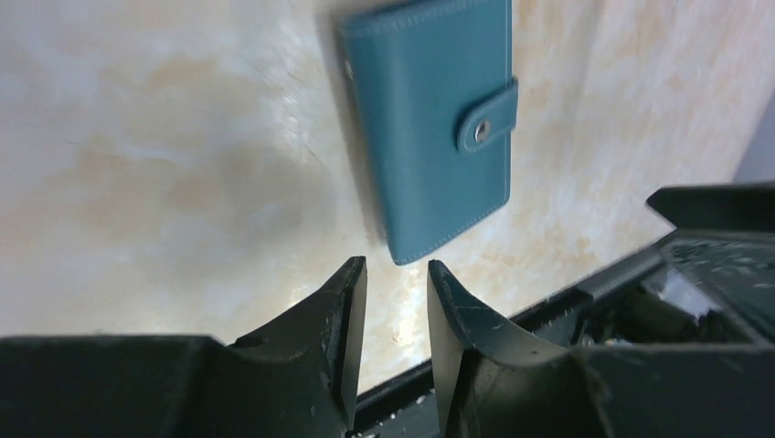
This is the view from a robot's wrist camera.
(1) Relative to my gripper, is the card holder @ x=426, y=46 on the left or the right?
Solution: right
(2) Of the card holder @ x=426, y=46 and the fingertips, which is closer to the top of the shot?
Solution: the card holder @ x=426, y=46
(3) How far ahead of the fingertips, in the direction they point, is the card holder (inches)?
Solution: 2.2
